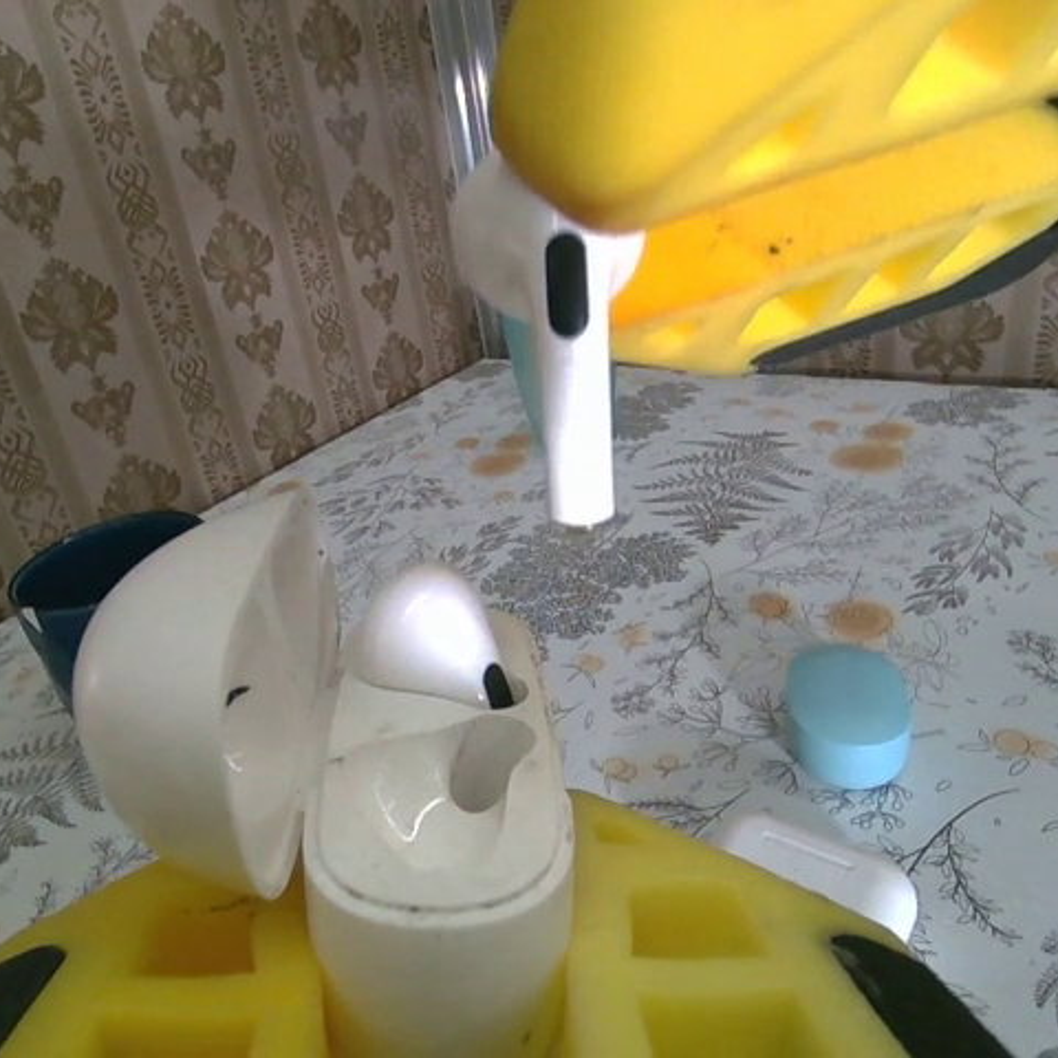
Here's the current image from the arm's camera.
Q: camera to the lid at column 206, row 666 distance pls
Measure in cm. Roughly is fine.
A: 6 cm, roughly.
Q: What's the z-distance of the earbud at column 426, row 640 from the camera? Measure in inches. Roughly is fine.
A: The depth is 3 in.
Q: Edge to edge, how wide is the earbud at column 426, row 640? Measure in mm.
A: I'd put it at 13 mm.
